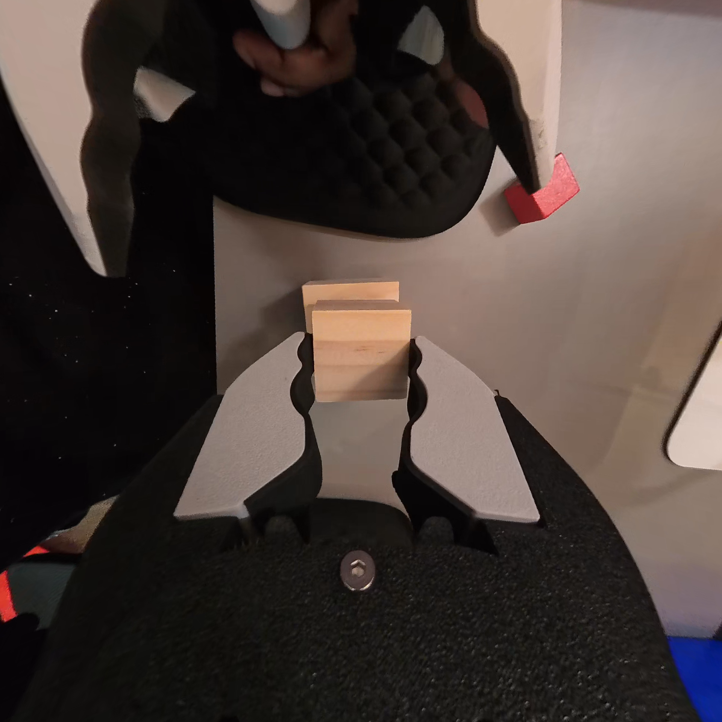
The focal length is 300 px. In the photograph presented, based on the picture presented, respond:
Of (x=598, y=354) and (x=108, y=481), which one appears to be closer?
(x=598, y=354)

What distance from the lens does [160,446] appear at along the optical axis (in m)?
0.26

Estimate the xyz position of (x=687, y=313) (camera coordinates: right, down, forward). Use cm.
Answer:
(25.3, -3.7, 23.5)

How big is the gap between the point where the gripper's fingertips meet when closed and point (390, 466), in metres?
0.15

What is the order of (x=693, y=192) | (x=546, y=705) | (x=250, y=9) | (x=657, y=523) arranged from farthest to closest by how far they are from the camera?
(x=657, y=523) > (x=693, y=192) > (x=250, y=9) > (x=546, y=705)

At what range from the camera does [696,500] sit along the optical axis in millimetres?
295

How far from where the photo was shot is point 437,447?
0.08 meters

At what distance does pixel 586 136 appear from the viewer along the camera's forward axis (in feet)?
0.63

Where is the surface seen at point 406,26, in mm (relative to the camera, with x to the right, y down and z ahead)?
(15, -108, 97)

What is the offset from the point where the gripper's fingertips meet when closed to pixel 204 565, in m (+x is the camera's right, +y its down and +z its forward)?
(-0.026, 0.043, -0.094)

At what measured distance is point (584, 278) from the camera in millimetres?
220

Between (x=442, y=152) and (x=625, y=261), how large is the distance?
0.520 ft

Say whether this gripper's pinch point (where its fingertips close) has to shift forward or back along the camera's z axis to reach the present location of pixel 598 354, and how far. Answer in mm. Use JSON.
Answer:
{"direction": "forward", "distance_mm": 95}

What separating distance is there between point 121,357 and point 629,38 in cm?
37.7

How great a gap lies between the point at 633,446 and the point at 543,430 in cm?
9.1

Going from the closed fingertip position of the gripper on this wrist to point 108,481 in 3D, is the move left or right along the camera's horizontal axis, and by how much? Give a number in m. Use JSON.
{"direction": "left", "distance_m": 0.218}

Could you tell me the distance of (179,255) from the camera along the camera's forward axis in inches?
7.63

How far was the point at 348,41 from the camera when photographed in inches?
4.81

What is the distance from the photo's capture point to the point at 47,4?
0.07 metres

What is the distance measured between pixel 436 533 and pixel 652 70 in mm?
294

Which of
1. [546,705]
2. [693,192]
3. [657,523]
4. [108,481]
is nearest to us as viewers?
[546,705]

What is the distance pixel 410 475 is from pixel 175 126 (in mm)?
205

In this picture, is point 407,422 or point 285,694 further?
point 407,422

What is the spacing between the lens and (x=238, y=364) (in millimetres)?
216

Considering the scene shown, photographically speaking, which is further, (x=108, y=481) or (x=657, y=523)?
(x=657, y=523)

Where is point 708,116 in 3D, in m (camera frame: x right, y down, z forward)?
(0.223, -0.157, 0.194)

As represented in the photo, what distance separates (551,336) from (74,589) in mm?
269
